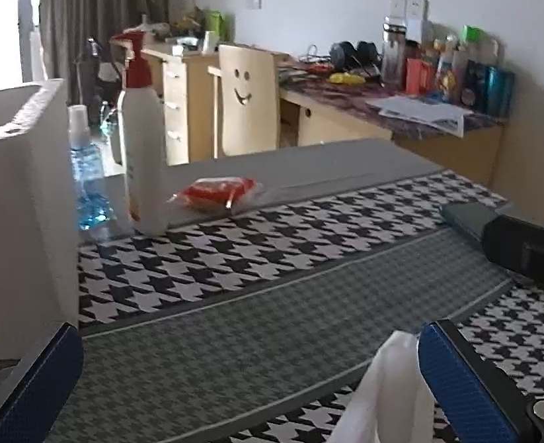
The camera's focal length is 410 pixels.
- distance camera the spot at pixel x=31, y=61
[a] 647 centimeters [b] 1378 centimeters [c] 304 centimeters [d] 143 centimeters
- [c]
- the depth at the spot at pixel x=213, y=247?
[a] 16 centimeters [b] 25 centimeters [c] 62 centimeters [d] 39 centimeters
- [d]
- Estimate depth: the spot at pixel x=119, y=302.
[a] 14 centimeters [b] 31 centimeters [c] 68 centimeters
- [b]
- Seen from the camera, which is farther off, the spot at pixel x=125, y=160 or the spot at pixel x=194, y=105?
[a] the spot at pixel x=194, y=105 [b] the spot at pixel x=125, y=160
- [a]
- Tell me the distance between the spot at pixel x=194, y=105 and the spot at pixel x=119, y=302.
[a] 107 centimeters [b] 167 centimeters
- [b]
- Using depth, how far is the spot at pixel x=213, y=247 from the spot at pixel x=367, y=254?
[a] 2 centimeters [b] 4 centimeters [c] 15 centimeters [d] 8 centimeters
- [c]
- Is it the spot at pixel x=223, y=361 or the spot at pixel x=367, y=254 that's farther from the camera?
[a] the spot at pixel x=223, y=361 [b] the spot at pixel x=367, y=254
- [b]
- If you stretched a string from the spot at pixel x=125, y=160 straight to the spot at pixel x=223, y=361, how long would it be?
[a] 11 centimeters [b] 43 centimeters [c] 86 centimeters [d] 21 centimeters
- [d]
